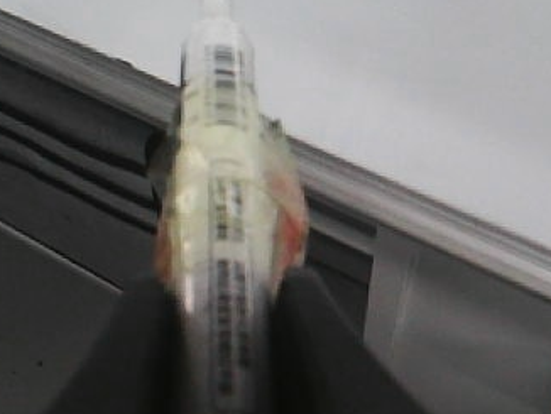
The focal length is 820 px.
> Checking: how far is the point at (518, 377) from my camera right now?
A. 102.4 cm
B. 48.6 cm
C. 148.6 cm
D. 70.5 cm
B.
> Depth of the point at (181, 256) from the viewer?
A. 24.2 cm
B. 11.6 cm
B.
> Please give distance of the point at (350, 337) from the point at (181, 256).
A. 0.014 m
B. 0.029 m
B.
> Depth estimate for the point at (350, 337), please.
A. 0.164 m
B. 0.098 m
B.
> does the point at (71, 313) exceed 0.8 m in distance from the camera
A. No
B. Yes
B.
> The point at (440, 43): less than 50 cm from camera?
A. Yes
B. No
A.
